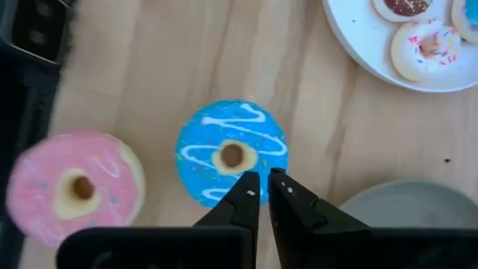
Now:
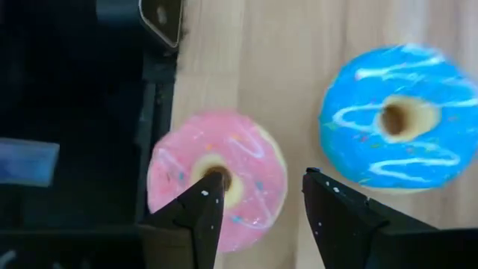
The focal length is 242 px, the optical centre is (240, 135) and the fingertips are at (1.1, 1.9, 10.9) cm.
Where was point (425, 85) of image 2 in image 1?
[250, 136]
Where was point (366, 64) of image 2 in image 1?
[212, 113]
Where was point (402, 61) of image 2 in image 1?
[236, 116]
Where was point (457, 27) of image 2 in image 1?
[294, 90]
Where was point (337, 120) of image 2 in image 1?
[183, 153]
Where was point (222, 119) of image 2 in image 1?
[89, 140]
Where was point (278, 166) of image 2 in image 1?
[134, 184]
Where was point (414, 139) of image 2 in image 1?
[240, 173]
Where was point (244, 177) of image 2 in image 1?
[102, 191]
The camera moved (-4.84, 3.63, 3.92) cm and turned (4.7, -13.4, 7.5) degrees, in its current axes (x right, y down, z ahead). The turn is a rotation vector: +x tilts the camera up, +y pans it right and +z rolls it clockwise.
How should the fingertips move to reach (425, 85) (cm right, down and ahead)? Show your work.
Same point in image 1: (250, 136)
Lens distortion: small
Corrected for the turn = (250, 136) rotated by (-4.7, 13.4, -7.5) degrees = (310, 151)
Disparity in x = 310 - 425 = -115 px
Pixels from centre = 310 - 240 = 70 px
Depth = (focal length · move right - pixels from centre · move ahead) / disparity = (242 · (-4.84) - 70 · 3.92) / (-115) = (-1171.28 - 274.4) / (-115) = -1445.68 / (-115) = 12.6 cm
Right of the camera = (x - centre x) · depth / focal length = (425 - 240) · 12.6 / 242 = 9.6 cm
Down from the camera = (y - centre y) · depth / focal length = (85 - 135) · 12.6 / 242 = -2.6 cm
Offset = (right, down, depth) - fingertips = (9.6, -2.6, 12.6) - (1.1, 1.9, 10.9) = (8.5, -4.5, 1.7) cm
Between the fingers? no
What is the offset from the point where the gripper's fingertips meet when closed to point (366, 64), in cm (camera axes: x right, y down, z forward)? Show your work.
Same point in image 1: (212, 113)
Lens distortion: small
Corrected for the turn = (212, 113) rotated by (-4.7, 13.4, -7.5) degrees = (267, 133)
Disparity in x = 267 - 366 = -99 px
Pixels from centre = 267 - 240 = 27 px
Depth = (focal length · move right - pixels from centre · move ahead) / disparity = (242 · (-4.84) - 27 · 3.92) / (-99) = (-1171.28 - 105.84) / (-99) = -1277.12 / (-99) = 12.9 cm
Right of the camera = (x - centre x) · depth / focal length = (366 - 240) · 12.9 / 242 = 6.7 cm
Down from the camera = (y - centre y) · depth / focal length = (64 - 135) · 12.9 / 242 = -3.8 cm
Offset = (right, down, depth) - fingertips = (6.7, -3.8, 12.9) - (1.1, 1.9, 10.9) = (5.6, -5.7, 2.0) cm
Between the fingers? no
